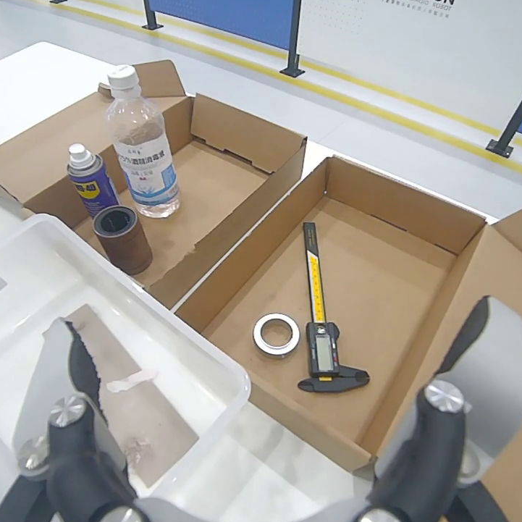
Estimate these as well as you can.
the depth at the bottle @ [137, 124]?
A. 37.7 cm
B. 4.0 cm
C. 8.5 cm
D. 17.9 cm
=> A
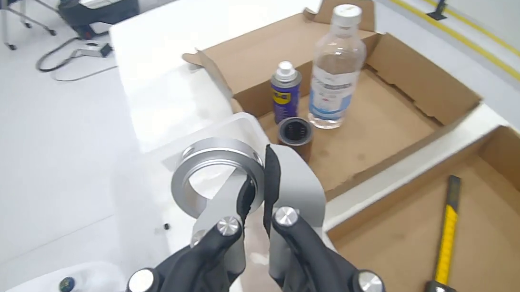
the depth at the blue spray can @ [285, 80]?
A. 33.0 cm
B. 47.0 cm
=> A
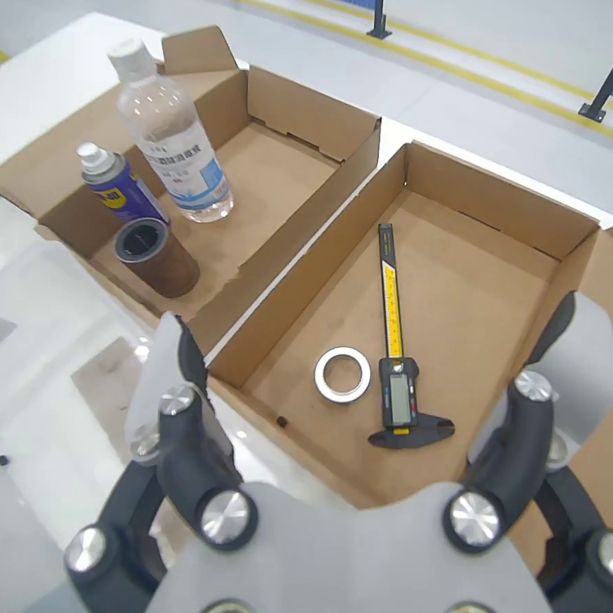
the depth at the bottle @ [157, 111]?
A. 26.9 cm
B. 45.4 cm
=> A
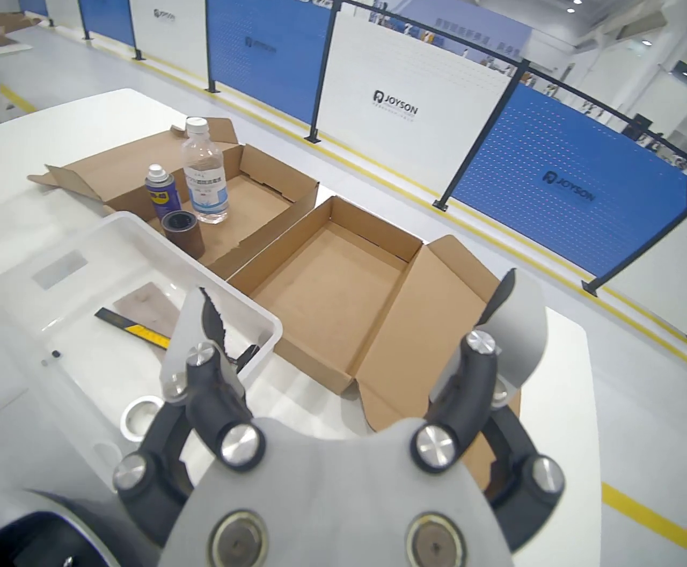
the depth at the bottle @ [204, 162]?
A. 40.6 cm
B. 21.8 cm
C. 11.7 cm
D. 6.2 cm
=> A
